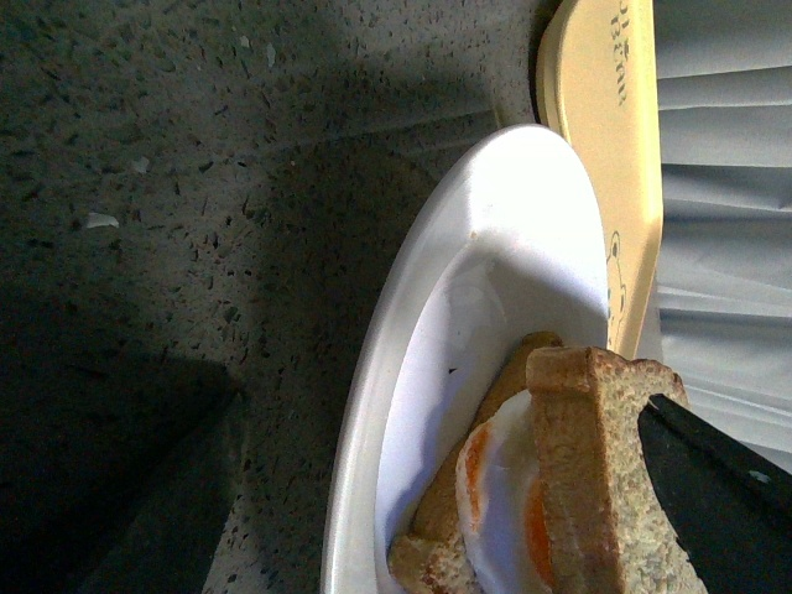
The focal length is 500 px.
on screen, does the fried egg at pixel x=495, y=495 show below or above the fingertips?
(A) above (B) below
(B) below
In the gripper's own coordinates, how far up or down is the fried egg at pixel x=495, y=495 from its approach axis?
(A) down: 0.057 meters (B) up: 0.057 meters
(A) down: 0.057 meters
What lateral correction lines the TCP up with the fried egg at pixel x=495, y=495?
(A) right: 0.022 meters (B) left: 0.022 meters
(A) right: 0.022 meters
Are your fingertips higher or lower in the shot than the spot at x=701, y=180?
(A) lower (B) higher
(A) lower
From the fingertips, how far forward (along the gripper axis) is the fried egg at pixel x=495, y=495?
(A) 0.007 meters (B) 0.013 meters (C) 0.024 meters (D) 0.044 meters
(C) 0.024 meters
